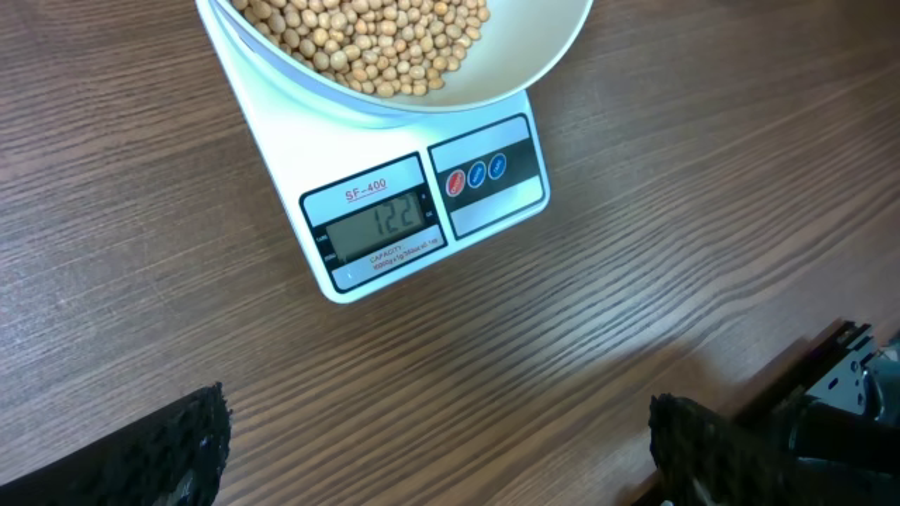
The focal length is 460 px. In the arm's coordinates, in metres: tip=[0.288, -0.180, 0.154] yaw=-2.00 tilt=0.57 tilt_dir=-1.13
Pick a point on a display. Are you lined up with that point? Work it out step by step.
Display: pixel (380, 225)
Going straight down, the gripper lands at: (331, 305)
Gap right in the picture ≈ 0.023 m
Gap up in the picture ≈ 0.044 m
Picture right, in the arm's axes = (cos(yaw), sin(yaw)) = (cos(-2.00), sin(-2.00)) = (-0.416, -0.909)
Picture up, in the arm's axes = (-sin(yaw), cos(yaw)) = (0.909, -0.416)
Move = gap right × picture right + gap up × picture up = 0.023 × (-0.416, -0.909) + 0.044 × (0.909, -0.416) = (0.030, -0.039) m
New position = tip + move = (0.288, -0.180) + (0.030, -0.039) = (0.318, -0.219) m
Distance to move = √(0.030² + (-0.039)²) = 0.049 m
Lined up (within 0.02 m)? 0.049 ≥ 0.02, so no
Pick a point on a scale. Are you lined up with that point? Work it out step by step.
Scale: pixel (404, 184)
Going straight down, the gripper lands at: (331, 305)
Gap right in the picture ≈ 0.035 m
Gap up in the picture ≈ 0.066 m
Picture right, in the arm's axes = (cos(yaw), sin(yaw)) = (cos(-2.00), sin(-2.00)) = (-0.416, -0.909)
Picture up, in the arm's axes = (-sin(yaw), cos(yaw)) = (0.909, -0.416)
Move = gap right × picture right + gap up × picture up = 0.035 × (-0.416, -0.909) + 0.066 × (0.909, -0.416) = (0.045, -0.059) m
New position = tip + move = (0.288, -0.180) + (0.045, -0.059) = (0.333, -0.239) m
Distance to move = √(0.045² + (-0.059)²) = 0.074 m
Lined up (within 0.02 m)? 0.074 ≥ 0.02, so no
